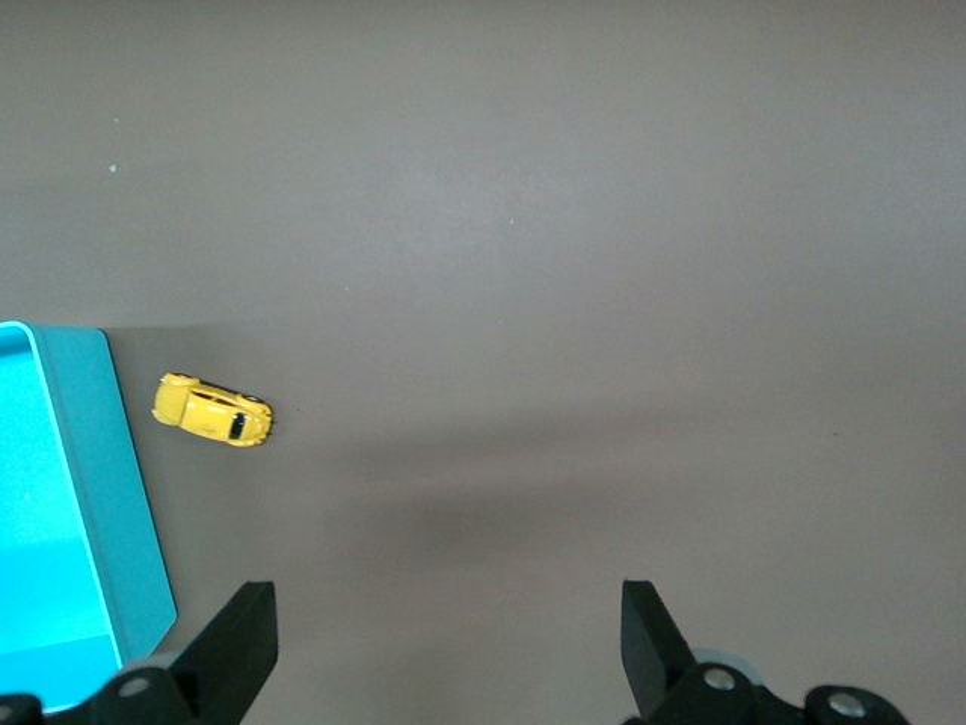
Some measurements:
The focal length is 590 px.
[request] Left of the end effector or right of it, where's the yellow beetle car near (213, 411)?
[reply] left
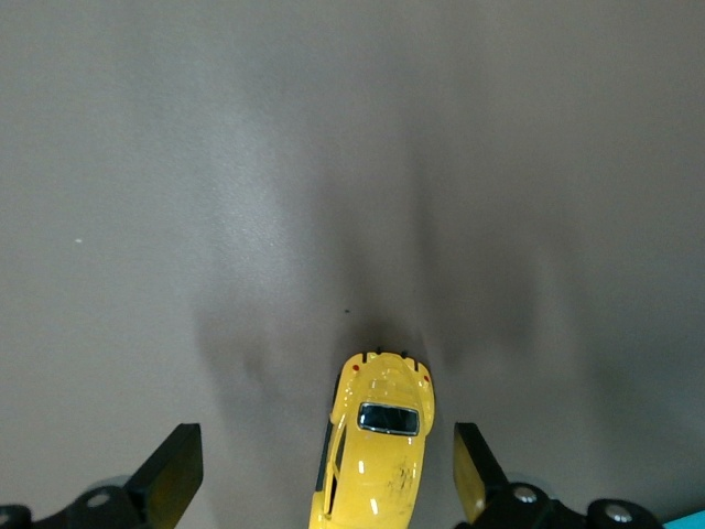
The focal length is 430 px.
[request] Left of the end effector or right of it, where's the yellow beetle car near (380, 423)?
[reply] right
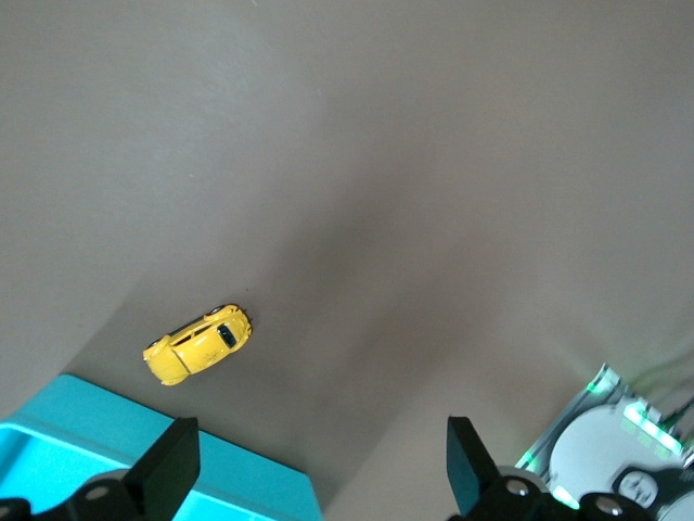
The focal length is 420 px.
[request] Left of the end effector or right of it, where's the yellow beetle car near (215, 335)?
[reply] left
